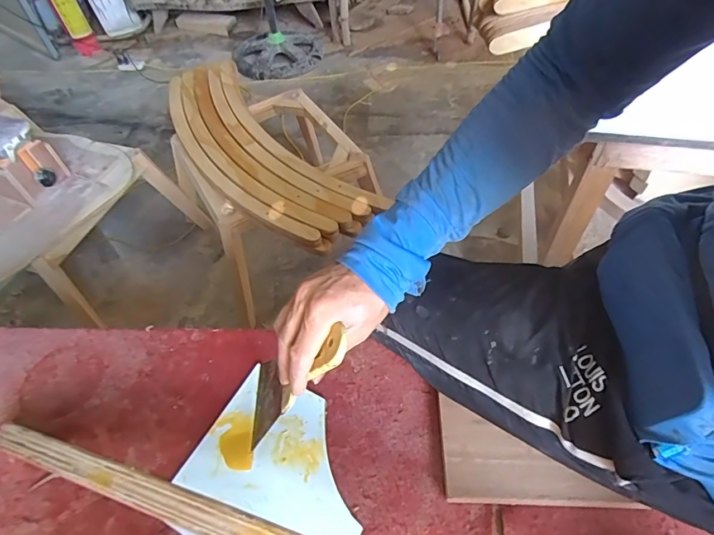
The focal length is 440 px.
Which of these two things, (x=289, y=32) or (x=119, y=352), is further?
(x=289, y=32)

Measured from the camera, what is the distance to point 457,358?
44.3 cm

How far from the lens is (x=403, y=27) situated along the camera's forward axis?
8.551 ft

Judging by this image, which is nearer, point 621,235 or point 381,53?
point 621,235

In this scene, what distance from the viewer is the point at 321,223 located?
1051mm

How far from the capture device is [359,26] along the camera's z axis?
2.607 meters

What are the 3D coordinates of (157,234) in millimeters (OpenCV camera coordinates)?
(-802, -135, 1797)

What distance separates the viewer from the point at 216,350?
0.576 metres

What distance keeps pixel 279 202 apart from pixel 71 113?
1.753 m

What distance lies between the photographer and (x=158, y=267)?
1.592 metres

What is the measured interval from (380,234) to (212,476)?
0.319m

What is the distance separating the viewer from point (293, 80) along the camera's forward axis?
2.320 meters

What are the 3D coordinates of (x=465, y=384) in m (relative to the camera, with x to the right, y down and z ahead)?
(0.110, 0.117, 0.444)

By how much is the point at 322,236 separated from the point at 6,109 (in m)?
1.283

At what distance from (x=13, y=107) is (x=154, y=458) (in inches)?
62.39

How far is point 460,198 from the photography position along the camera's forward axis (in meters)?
0.398

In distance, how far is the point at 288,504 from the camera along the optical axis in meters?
0.457

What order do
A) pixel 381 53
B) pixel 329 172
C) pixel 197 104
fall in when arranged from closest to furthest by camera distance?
pixel 329 172, pixel 197 104, pixel 381 53

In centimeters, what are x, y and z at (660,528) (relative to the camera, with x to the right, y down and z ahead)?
(29.5, 25.4, 42.6)

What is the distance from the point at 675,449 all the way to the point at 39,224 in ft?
4.444

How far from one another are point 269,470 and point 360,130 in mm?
1746

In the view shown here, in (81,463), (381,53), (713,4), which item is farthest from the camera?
(381,53)

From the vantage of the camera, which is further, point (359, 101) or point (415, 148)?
point (359, 101)
